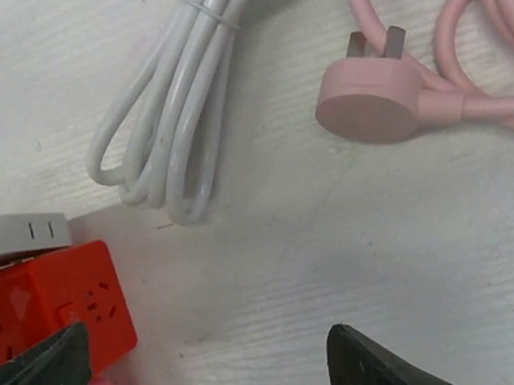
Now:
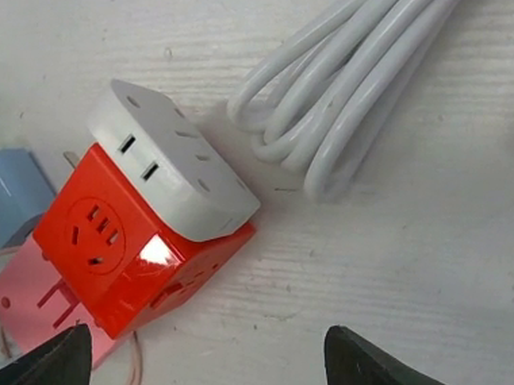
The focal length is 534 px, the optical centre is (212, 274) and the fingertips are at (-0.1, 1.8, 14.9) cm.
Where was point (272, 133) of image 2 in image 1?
[130, 178]
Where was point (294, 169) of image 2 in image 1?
[156, 202]
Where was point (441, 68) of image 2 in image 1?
[249, 89]
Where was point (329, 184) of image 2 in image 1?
[191, 206]
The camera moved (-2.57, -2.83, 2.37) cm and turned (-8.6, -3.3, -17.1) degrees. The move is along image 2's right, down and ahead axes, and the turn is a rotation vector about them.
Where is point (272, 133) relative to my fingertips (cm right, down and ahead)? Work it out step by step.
Match in image 1: (130, 178)
Lens distortion: small
Without the rotation = (130, 178) rotated by (8.6, 3.3, 17.1) degrees = (203, 78)
Disparity in x = 203 − 272 = -69 px
Pixels from centre = 203 − 212 = -9 px
Depth = (focal length × move right − pixels from centre × move ahead) ÷ disparity = (534 × (-2.57) − (-9) × 2.37) ÷ (-69) = (-1372.38 − (-21.33)) ÷ (-69) = -1351.05 ÷ (-69) = 19.6 cm
Right of the camera = (x − centre x) × depth ÷ focal length = (272 − 212) × 19.6 ÷ 534 = 2.2 cm
Down from the camera = (y − centre y) × depth ÷ focal length = (133 − 274) × 19.6 ÷ 534 = -5.2 cm
Offset = (right, down, depth) − fingertips = (2.2, -5.2, 19.6) − (-0.1, 1.8, 14.9) = (2.3, -7.0, 4.7) cm
Would closing now pinch that exact spot? no
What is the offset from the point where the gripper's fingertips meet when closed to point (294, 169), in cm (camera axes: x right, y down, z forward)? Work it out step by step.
Match in image 1: (156, 202)
Lens distortion: small
Without the rotation = (156, 202) rotated by (8.6, 3.3, 17.1) degrees = (222, 110)
Disparity in x = 222 − 294 = -72 px
Pixels from centre = 222 − 212 = 10 px
Depth = (focal length × move right − pixels from centre × move ahead) ÷ disparity = (534 × (-2.57) − 10 × 2.37) ÷ (-72) = (-1372.38 − 23.7) ÷ (-72) = -1396.08 ÷ (-72) = 19.4 cm
Right of the camera = (x − centre x) × depth ÷ focal length = (294 − 212) × 19.4 ÷ 534 = 3.0 cm
Down from the camera = (y − centre y) × depth ÷ focal length = (169 − 274) × 19.4 ÷ 534 = -3.8 cm
Offset = (right, down, depth) − fingertips = (3.0, -3.8, 19.4) − (-0.1, 1.8, 14.9) = (3.1, -5.6, 4.5) cm
Would closing now pinch that exact spot? no
